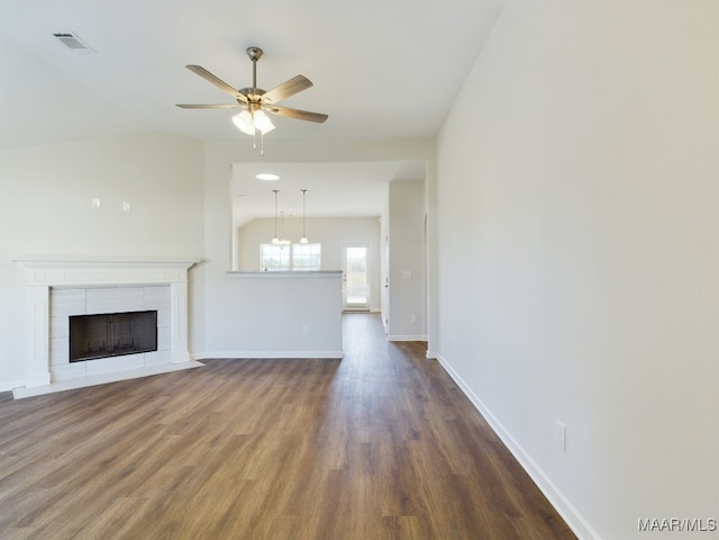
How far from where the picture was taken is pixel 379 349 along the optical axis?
5.20 m

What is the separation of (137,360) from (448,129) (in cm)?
459

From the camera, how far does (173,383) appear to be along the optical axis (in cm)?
366

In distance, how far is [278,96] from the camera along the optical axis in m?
2.50

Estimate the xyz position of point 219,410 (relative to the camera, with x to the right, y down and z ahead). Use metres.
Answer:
(-1.21, 1.21, 2.93)

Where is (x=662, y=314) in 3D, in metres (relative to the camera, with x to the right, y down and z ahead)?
(0.96, 0.14, 1.08)

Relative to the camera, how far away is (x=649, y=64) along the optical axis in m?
1.12

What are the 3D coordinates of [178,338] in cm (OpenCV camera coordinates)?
(-234, 88, 438)

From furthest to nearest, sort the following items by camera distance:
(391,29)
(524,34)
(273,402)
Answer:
(273,402), (391,29), (524,34)

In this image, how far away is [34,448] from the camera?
2295mm

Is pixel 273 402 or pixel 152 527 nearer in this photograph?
pixel 152 527

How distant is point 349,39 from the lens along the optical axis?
2570 millimetres

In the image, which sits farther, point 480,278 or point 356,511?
point 480,278

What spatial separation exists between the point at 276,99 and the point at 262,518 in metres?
2.61

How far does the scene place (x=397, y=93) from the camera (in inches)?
134

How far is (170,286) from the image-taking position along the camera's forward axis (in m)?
4.36

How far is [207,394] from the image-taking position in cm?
332

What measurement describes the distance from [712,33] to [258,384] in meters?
3.85

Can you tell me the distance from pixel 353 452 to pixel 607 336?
1.65 metres

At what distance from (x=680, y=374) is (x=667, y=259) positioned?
35cm

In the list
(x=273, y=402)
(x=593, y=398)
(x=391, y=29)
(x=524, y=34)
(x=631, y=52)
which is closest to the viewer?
(x=631, y=52)

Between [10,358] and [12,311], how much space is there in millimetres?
476

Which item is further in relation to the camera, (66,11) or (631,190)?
(66,11)
